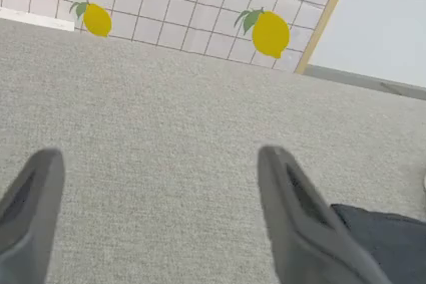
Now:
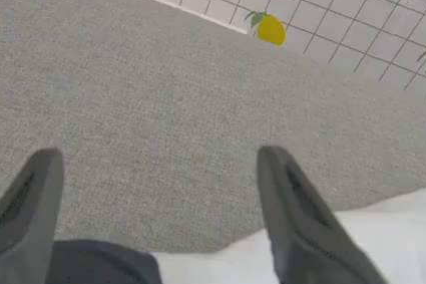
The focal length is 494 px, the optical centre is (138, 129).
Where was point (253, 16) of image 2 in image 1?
[76, 7]
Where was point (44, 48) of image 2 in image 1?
out of view
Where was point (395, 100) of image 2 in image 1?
[177, 64]
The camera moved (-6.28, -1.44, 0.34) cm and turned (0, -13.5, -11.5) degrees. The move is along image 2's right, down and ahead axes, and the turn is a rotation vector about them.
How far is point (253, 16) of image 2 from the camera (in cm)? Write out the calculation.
Same point in image 1: (76, 7)
Lens distortion: small
Corrected for the turn = (76, 7) rotated by (0, 13.5, 11.5) degrees = (218, 8)
Shift in x = 218 − 253 = -35 px
Pixels from centre = 218 − 138 = 80 px
Depth = (focal length × move right − pixels from centre × move ahead) ÷ shift = (494 × (-6.28) − 80 × 0.34) ÷ (-35) = (-3102.32 − 27.2) ÷ (-35) = -3129.52 ÷ (-35) = 89.4 cm
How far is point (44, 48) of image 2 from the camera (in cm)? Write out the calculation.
Same point in image 1: out of view, so can't triangulate
Estimated depth ≈ 31.0 cm
